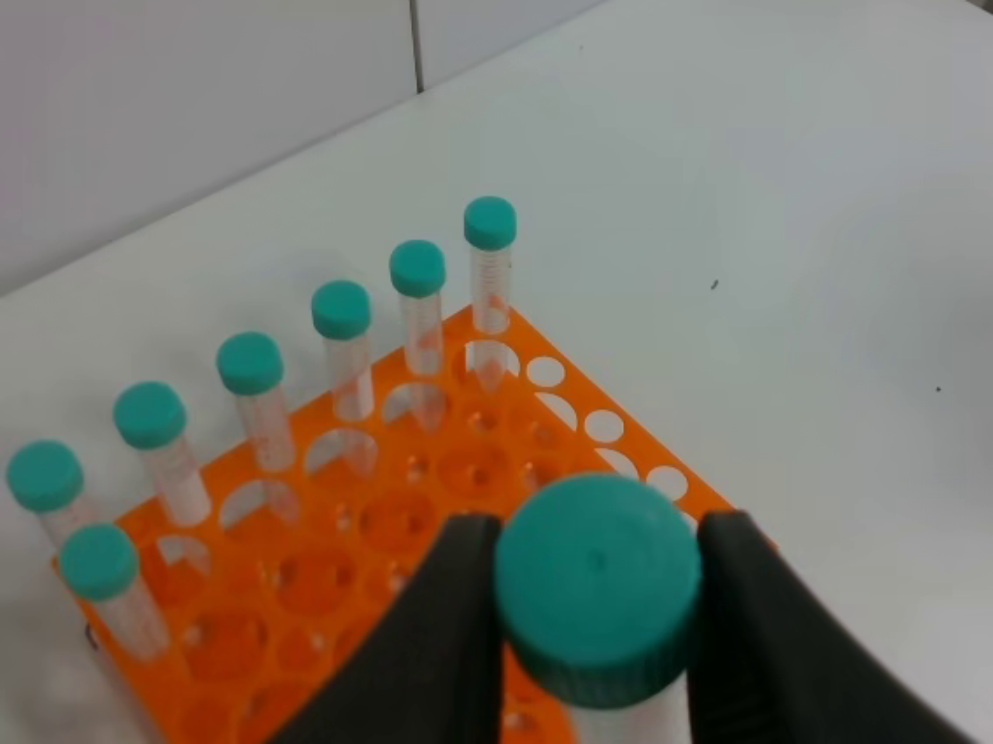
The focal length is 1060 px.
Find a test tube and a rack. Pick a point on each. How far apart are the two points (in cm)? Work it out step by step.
Test tube: at (599, 589), depth ≈ 10.0 cm
Rack: at (394, 524), depth ≈ 40.0 cm
Gap across the image ≈ 8.4 cm
Depth gap = 40.0 − 10.0 = 30.0 cm
Total distance = √(gap across the image² + depth gap²) = √(8.4² + 30.0²) = 31.2 cm
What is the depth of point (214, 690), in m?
0.345
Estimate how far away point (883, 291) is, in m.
0.526
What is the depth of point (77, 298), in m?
0.479
